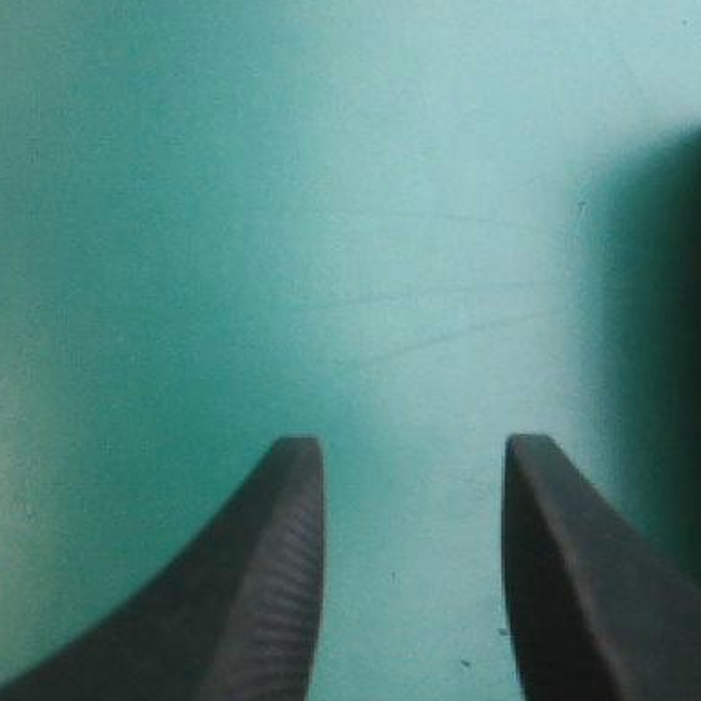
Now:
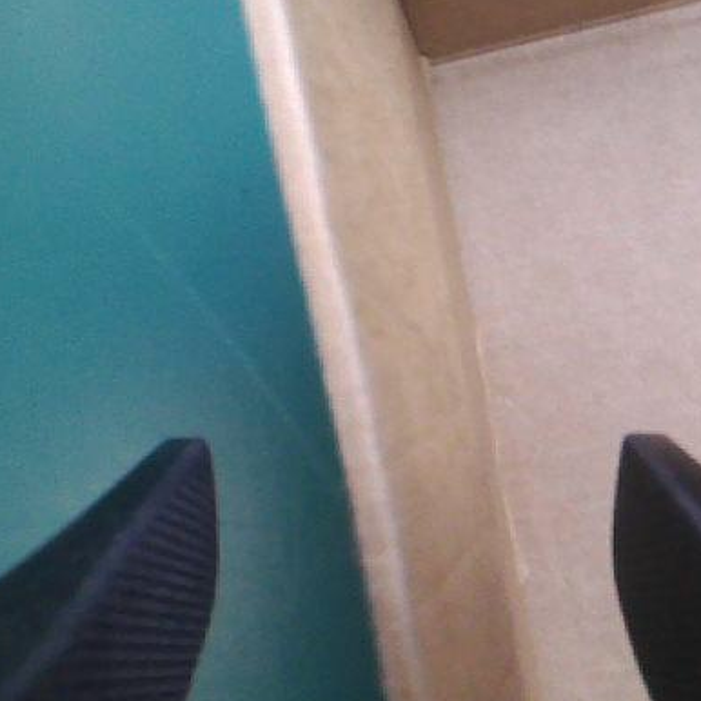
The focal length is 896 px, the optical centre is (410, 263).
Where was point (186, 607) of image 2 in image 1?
on the gripper
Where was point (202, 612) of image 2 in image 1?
on the gripper
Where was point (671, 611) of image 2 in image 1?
on the gripper
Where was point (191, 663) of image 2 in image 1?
on the gripper
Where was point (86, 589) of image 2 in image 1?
on the gripper
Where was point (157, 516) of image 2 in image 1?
on the gripper
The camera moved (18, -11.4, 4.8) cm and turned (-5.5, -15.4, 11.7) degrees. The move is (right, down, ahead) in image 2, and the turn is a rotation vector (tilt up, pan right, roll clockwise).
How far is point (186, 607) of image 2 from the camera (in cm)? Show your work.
Same point in image 1: it moves with the camera, so can't triangulate
Estimated depth ≈ 10.6 cm
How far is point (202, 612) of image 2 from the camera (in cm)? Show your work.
Same point in image 1: it moves with the camera, so can't triangulate
Estimated depth ≈ 11.2 cm
